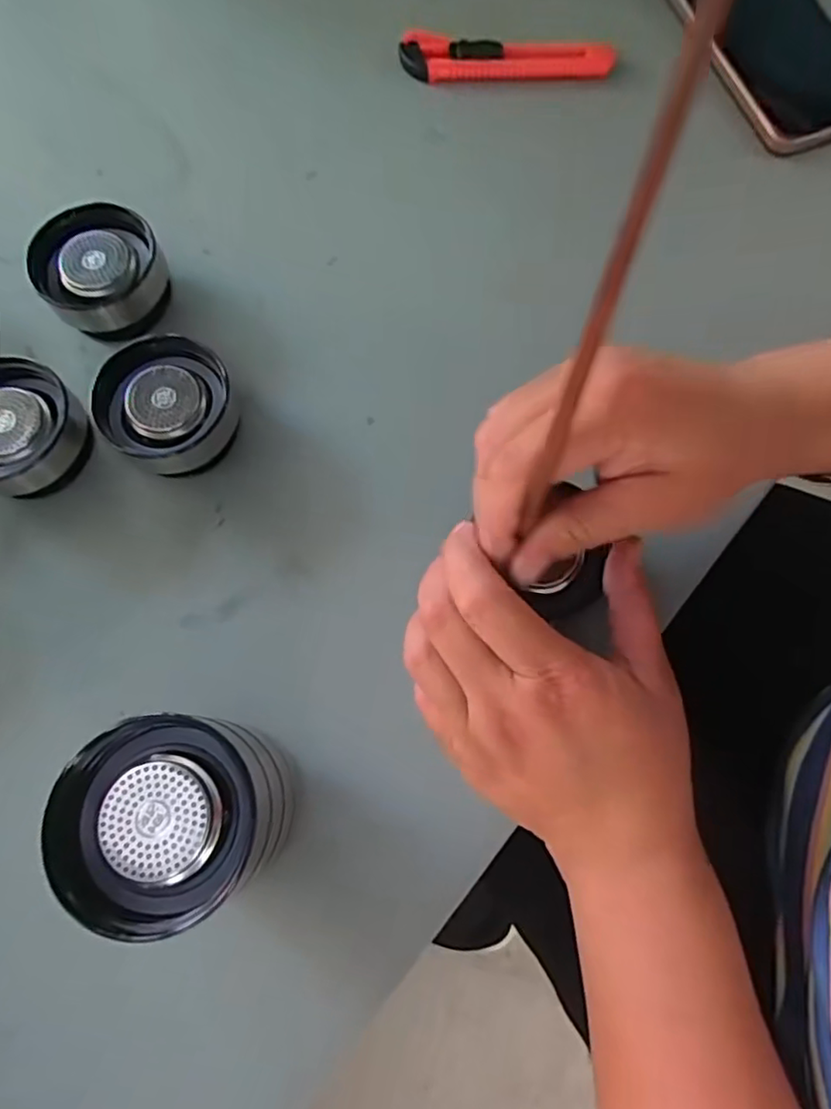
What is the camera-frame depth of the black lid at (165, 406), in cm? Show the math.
Edge pixels: (91, 406), (238, 406)
Actual size parallel to the image plane ≈ 7.7 cm
Size in the image = 238 - 91 = 147 px
Focal length ≈ 610 px
Distance from the camera = focal length · actual size / size in the image = 610 · 7.7 / 147 = 32.0 cm
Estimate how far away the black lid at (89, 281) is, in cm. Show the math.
Edge pixels: (26, 271), (169, 271)
Actual size parallel to the image plane ≈ 8.0 cm
Size in the image = 169 - 26 = 143 px
Distance from the camera = focal length · actual size / size in the image = 610 · 8.0 / 143 = 34.1 cm
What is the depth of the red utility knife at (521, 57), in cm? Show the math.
Edge pixels: (398, 55), (614, 70)
Actual size parallel to the image plane ≈ 14.0 cm
Size in the image = √((614 - 398)² + (70 - 55)²) = 217 px
Distance from the camera = focal length · actual size / size in the image = 610 · 14.0 / 217 = 39.4 cm
